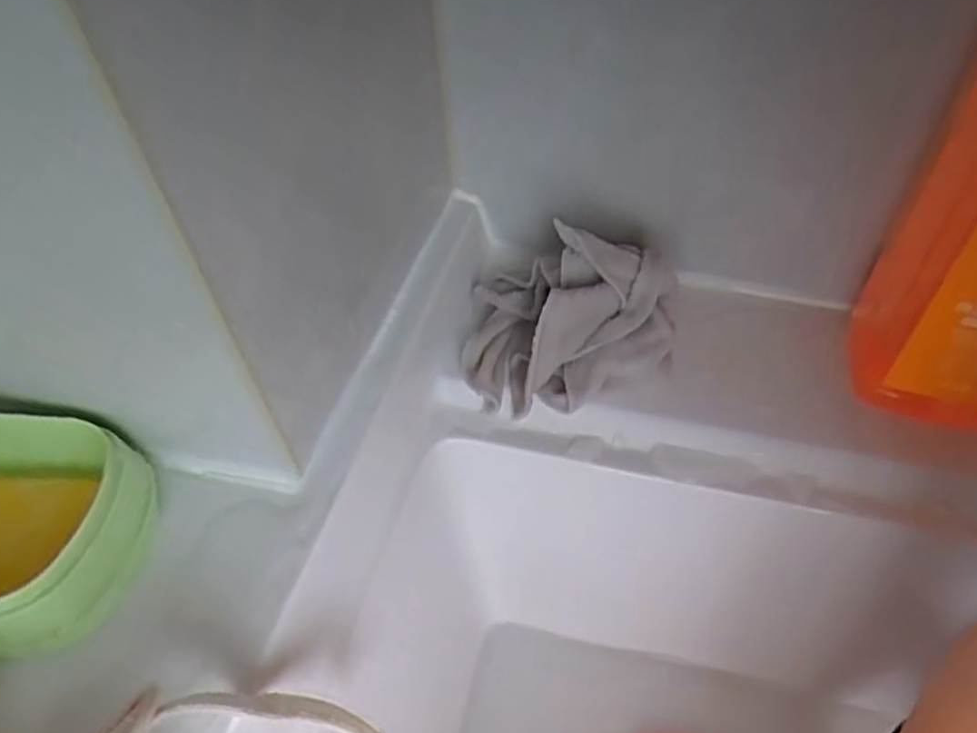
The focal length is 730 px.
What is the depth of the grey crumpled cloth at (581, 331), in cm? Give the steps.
Edge pixels: (463, 346), (672, 346)
True size ≈ 10.4 cm
Apparent size = 672 − 463 = 209 px
Distance = focal length × true size / apparent size = 730 × 10.4 / 209 = 36.3 cm
